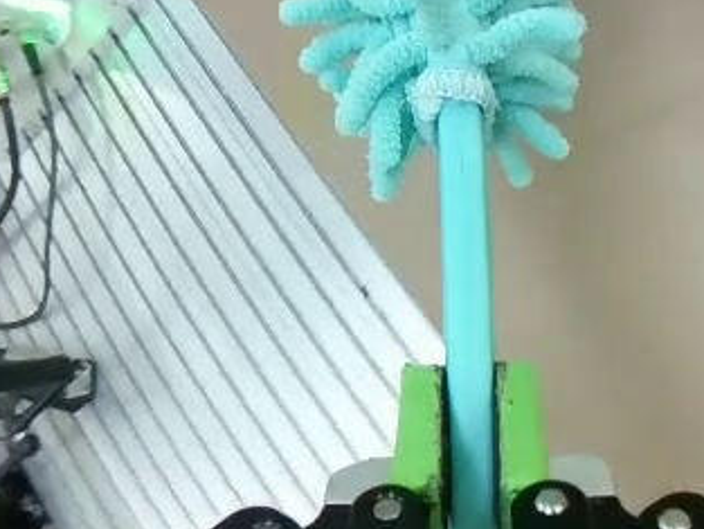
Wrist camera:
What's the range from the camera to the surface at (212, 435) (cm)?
72.2 cm from the camera.
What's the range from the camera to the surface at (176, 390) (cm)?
73.9 cm from the camera.
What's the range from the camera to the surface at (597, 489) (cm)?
11.3 cm from the camera.
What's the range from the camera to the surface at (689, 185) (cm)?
40.5 cm from the camera.
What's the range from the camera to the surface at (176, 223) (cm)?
73.9 cm from the camera.
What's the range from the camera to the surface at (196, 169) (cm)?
73.5 cm from the camera.
